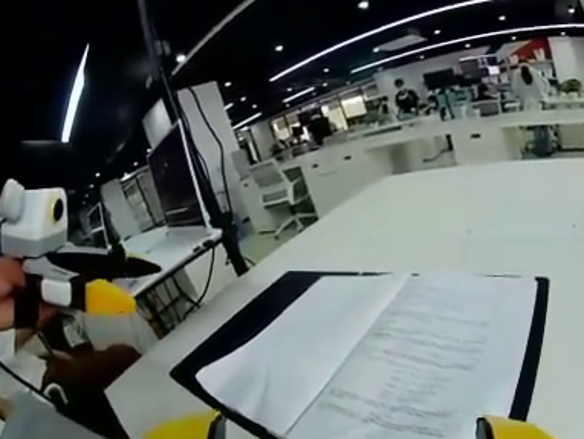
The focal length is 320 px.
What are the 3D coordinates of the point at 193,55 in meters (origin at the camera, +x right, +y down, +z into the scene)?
(-1.366, -2.218, 3.799)

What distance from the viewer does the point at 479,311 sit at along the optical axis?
31.0cm

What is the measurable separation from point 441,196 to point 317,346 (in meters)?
0.58

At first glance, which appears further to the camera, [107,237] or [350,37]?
[350,37]

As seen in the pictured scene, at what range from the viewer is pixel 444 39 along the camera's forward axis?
17.071ft

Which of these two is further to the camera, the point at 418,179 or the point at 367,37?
the point at 367,37

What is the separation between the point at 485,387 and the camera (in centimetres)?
21.0

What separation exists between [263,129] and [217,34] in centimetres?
239.3

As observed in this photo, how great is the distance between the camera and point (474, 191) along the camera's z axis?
0.72 m

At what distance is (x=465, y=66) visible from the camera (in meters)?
4.12

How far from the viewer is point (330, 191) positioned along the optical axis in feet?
9.86

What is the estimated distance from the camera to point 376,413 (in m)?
0.24

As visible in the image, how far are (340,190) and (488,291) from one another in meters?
2.63

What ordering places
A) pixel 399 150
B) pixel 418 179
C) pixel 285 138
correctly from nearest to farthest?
pixel 418 179
pixel 399 150
pixel 285 138

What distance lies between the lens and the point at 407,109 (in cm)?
520.6

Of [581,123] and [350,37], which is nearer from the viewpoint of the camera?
[581,123]

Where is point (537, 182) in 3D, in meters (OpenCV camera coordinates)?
(0.596, -0.123, 0.635)

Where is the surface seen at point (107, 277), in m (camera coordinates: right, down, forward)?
(-0.216, 0.055, 0.327)

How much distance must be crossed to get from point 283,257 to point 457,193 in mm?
471

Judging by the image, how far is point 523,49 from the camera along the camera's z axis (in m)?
4.93

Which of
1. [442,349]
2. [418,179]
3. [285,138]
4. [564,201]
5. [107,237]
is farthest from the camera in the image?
[285,138]

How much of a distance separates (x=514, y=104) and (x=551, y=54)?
10.731 feet

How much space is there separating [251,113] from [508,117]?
4356mm
